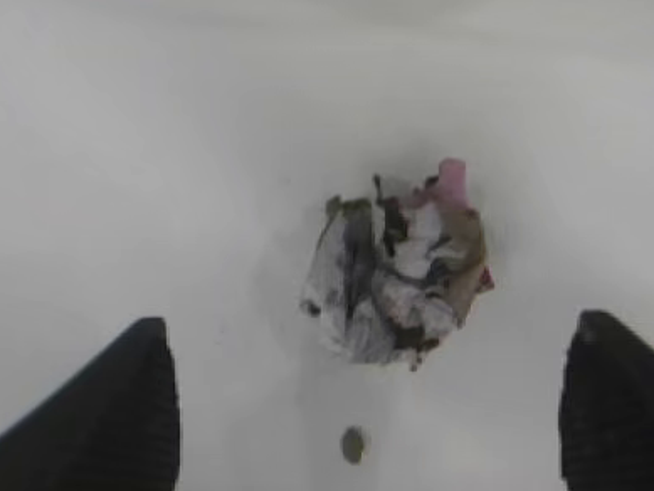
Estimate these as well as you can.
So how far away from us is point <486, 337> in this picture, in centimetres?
18.3 centimetres.
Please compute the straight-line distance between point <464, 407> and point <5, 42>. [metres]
0.127 metres.
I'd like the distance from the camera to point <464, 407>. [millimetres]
185 millimetres.
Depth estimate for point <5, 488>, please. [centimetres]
7.9 centimetres.
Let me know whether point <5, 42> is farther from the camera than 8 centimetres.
Yes.
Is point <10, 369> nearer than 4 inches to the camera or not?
No.
